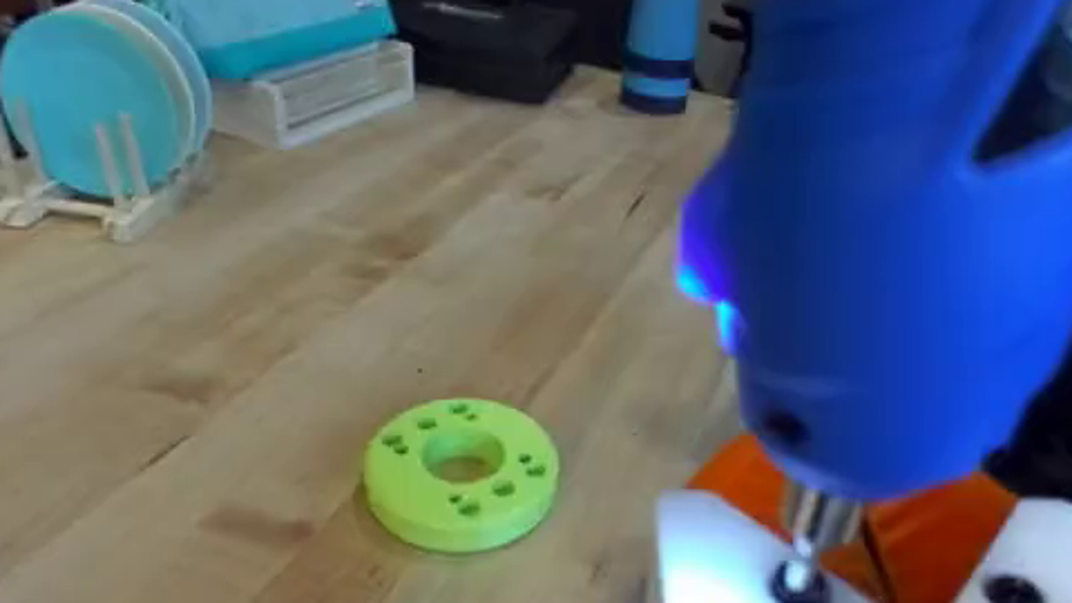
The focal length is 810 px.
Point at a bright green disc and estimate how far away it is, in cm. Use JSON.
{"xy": [461, 458], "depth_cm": 39.8}
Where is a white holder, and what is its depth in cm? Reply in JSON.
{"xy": [34, 197], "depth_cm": 53.0}
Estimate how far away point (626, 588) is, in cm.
35.4
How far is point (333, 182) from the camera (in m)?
0.635
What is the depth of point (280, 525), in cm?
35.6
